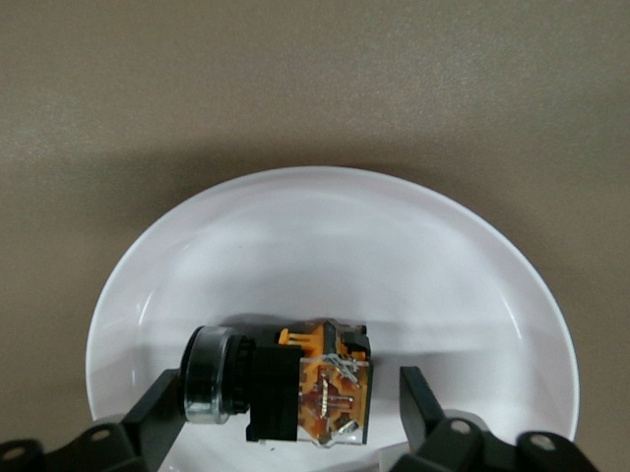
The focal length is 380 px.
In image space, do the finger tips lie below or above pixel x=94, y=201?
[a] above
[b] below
[b] below
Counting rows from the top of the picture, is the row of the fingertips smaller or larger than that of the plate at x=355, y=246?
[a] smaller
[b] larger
[b] larger
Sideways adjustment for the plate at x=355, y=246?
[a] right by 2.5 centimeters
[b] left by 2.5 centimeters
[a] right by 2.5 centimeters
